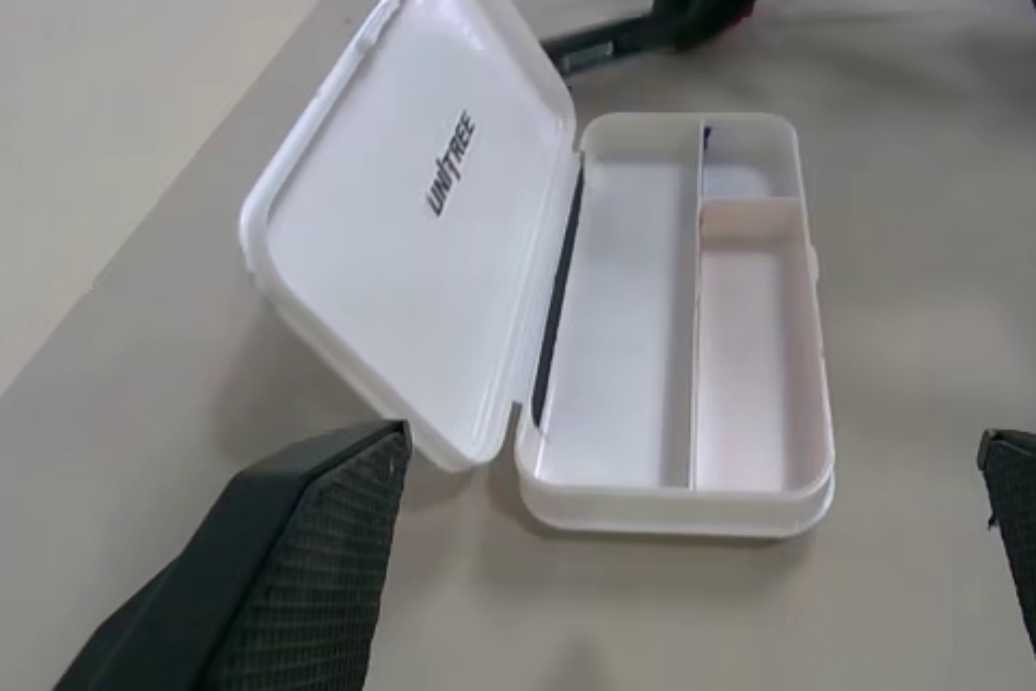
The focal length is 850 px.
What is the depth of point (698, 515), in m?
0.215
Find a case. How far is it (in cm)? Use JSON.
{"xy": [475, 266], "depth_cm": 25.4}
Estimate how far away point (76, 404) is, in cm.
27.2
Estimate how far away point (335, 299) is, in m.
0.191
